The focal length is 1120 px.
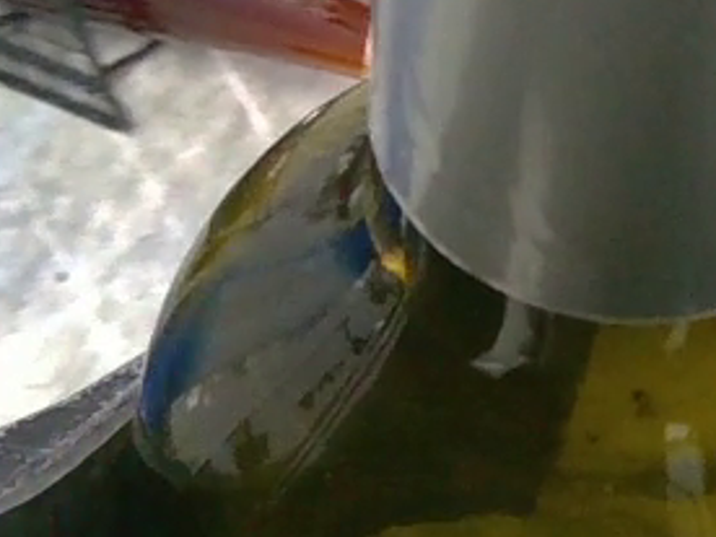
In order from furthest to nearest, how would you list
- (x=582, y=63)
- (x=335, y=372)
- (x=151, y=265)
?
(x=151, y=265), (x=335, y=372), (x=582, y=63)

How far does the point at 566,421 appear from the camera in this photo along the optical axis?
0.08 meters

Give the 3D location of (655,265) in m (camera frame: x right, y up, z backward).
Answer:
(0.020, 0.000, -0.074)

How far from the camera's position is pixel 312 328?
91mm

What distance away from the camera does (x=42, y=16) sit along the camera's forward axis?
382 millimetres

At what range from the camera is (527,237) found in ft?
0.25

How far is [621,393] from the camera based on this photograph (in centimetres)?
8.1

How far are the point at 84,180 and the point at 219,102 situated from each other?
0.164 feet

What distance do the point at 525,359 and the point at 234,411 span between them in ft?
0.09

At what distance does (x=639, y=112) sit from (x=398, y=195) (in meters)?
0.02

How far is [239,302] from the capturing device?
0.320 ft

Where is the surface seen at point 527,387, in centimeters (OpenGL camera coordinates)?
(1.3, -0.9, -8.2)

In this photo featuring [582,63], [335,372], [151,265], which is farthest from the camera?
[151,265]

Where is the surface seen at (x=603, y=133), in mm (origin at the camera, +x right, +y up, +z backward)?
(15, 8, -67)

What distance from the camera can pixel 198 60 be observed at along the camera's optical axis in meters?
0.41

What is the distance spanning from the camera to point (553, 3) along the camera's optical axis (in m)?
0.06

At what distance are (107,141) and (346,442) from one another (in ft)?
1.05

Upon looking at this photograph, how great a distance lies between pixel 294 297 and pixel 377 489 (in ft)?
0.06

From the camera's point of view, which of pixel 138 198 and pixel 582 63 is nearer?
pixel 582 63

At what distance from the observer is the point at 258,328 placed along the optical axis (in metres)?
0.10

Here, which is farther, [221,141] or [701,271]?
[221,141]

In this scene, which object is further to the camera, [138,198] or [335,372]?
[138,198]

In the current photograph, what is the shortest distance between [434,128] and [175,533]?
0.05 m
